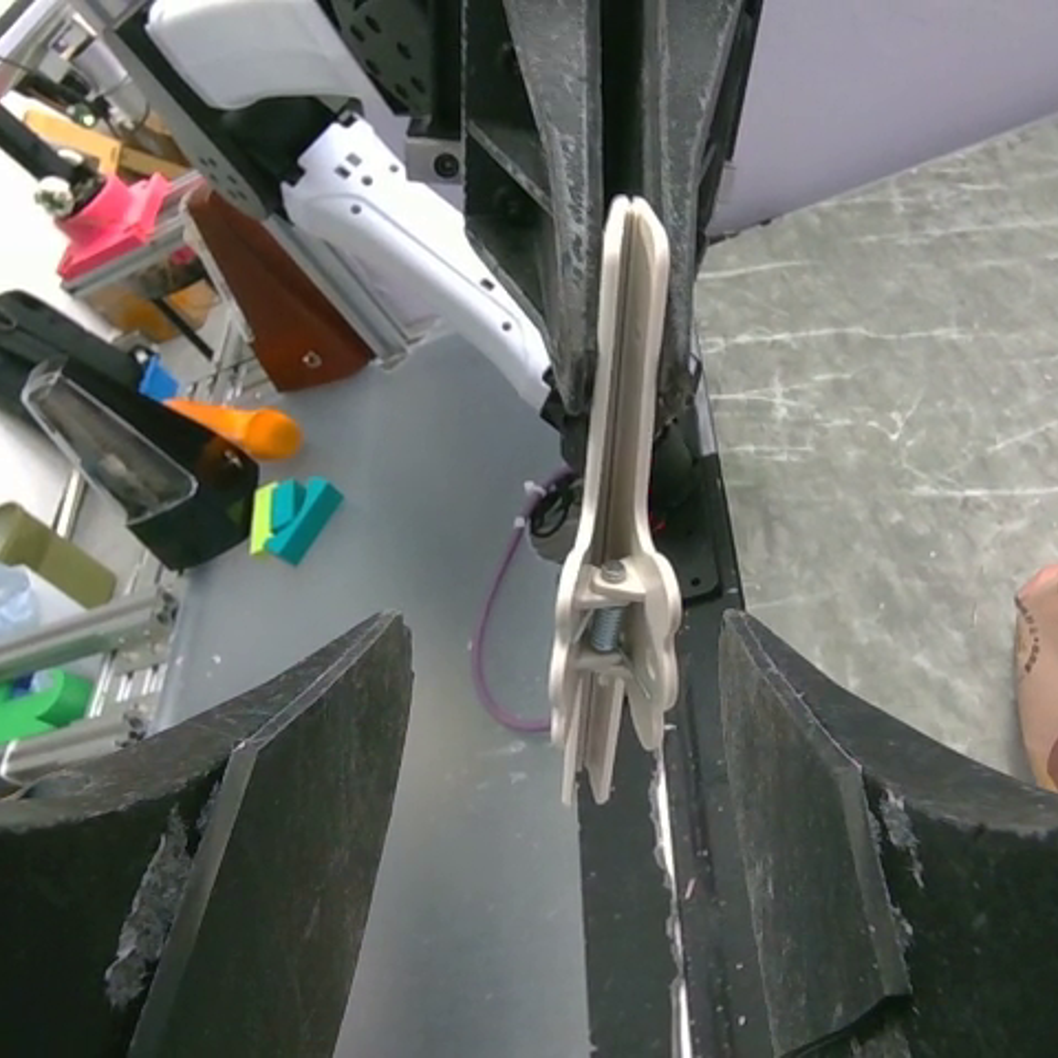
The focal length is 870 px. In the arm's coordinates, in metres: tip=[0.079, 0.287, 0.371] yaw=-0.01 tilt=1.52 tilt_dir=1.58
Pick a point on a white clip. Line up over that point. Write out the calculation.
White clip: pixel (618, 589)
Going straight down, the gripper lands at: (580, 650)
Offset right in the picture ≈ 0.007 m
Offset up in the picture ≈ 0.011 m
Picture right, in the arm's axes = (cos(yaw), sin(yaw)) = (cos(-0.01), sin(-0.01)) = (1.000, -0.010)
Picture up, in the arm's axes = (-sin(yaw), cos(yaw)) = (0.010, 1.000)
Move = offset right * picture right + offset up * picture up = 0.007 * (1.000, -0.010) + 0.011 * (0.010, 1.000) = (0.007, 0.011) m
New position = tip + move = (0.079, 0.287) + (0.007, 0.011) = (0.086, 0.298) m
Length of the move = sqrt(0.007^2 + 0.011^2) = 0.013 m
Already lined up (within 0.02 m)? 0.013 < 0.02, so yes
